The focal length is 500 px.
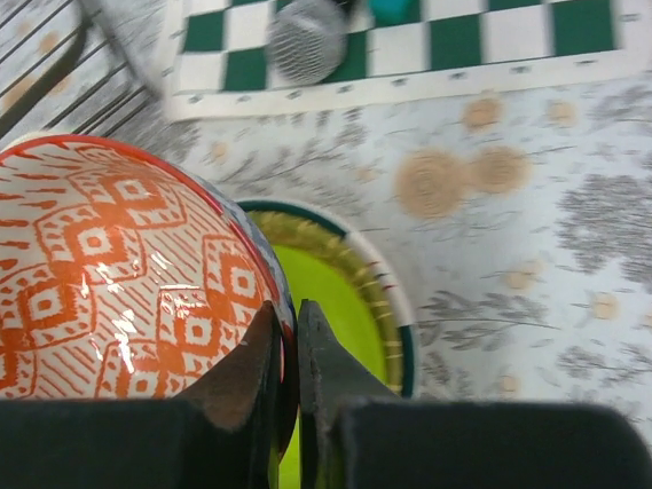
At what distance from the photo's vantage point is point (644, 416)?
271 mm

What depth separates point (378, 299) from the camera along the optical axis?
0.28 m

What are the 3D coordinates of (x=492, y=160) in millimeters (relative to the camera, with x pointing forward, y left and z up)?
(314, -102, 52)

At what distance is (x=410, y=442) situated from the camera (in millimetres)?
32

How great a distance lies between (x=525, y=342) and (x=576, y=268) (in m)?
0.05

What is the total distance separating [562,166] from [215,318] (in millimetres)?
233

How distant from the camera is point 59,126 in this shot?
1.343 feet

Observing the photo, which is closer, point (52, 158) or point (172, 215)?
point (52, 158)

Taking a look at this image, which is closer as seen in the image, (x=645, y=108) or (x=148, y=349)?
(x=148, y=349)

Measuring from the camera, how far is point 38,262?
16.6 centimetres

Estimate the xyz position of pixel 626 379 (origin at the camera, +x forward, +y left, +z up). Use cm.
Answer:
(27.6, -16.2, -7.3)

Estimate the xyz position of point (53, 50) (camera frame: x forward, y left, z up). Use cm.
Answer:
(42.6, 24.4, 17.3)

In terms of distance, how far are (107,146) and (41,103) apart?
0.36m

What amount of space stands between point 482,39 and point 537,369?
0.684 ft

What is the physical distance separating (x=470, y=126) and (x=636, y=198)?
0.335ft

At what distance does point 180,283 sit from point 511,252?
0.21 metres

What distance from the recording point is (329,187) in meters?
0.34

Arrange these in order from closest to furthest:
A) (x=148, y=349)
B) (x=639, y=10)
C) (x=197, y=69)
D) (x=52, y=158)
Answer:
(x=52, y=158) < (x=148, y=349) < (x=639, y=10) < (x=197, y=69)

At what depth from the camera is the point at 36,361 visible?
0.17 m

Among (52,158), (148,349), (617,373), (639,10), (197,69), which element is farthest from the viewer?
(197,69)

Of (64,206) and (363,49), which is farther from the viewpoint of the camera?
(363,49)

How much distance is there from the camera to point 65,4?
0.43m

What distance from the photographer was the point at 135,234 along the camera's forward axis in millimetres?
168
